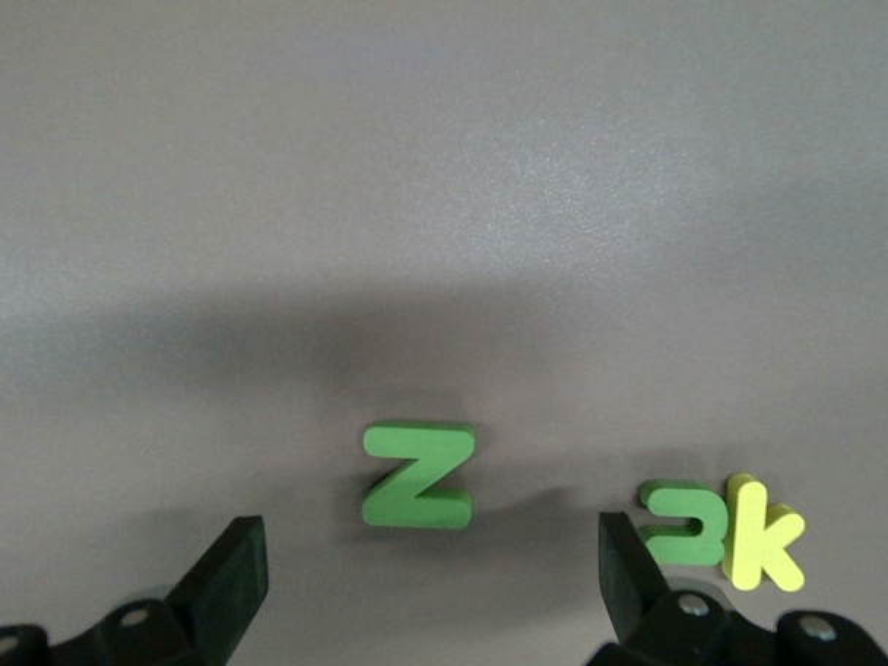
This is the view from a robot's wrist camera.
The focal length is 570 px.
| EE-frame delta to the small green letter @ <695, 545> (centimeters; use signs: + is left and down and forward) | (-7.7, +0.7, +0.0) |
